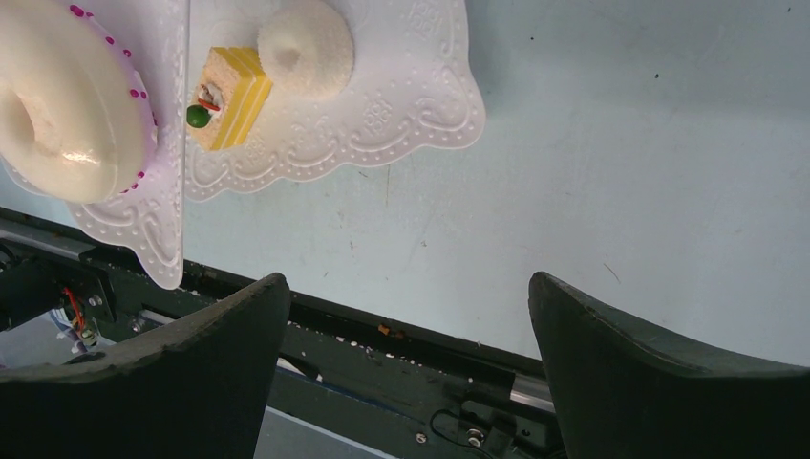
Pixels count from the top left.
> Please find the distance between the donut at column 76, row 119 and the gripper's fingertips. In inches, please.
4.6 in
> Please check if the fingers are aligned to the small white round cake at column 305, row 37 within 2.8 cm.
No
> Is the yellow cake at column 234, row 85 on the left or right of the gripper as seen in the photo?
Left
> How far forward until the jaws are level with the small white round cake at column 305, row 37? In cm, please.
14.8 cm
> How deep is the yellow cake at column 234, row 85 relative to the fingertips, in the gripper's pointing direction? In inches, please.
5.7 in
